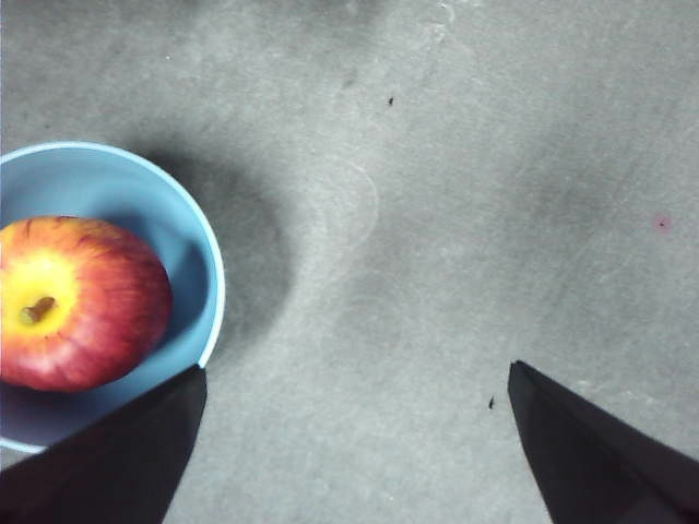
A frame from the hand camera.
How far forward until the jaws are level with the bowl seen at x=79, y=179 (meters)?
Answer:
0.111 m.
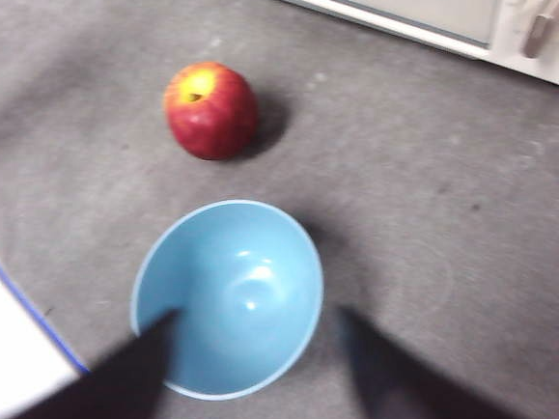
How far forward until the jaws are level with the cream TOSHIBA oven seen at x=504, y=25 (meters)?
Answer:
0.191 m.
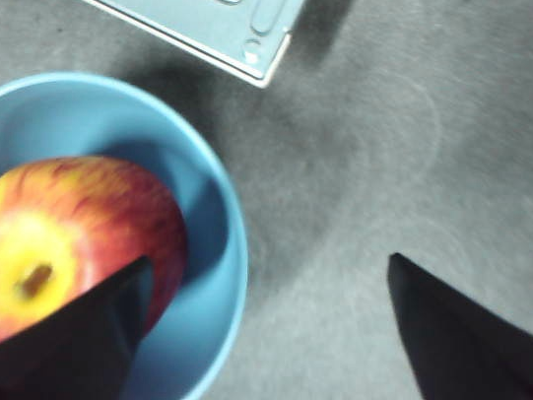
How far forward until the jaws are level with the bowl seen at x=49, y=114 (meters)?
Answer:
0.059 m.
